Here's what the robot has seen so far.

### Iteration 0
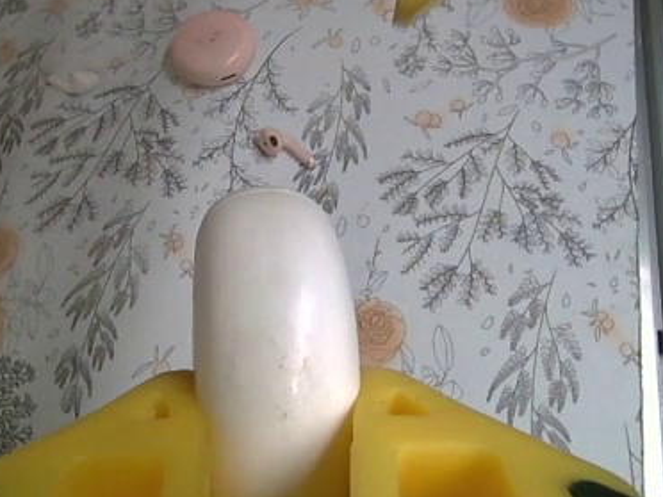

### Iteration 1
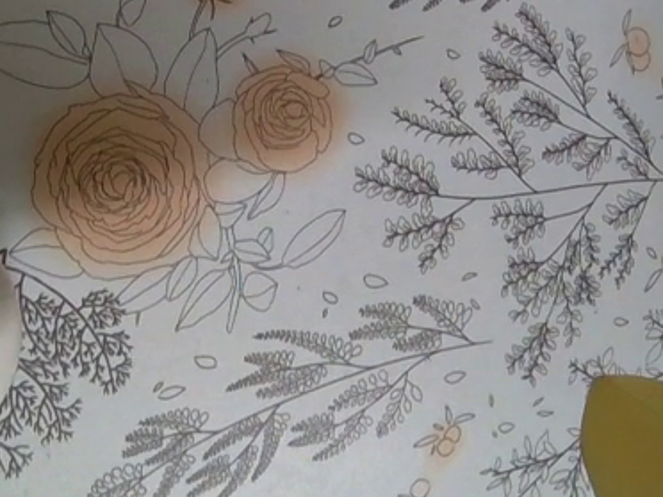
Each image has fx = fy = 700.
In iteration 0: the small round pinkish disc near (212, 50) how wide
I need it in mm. Approximately 51 mm
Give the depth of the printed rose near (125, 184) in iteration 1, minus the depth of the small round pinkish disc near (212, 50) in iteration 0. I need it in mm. -236 mm
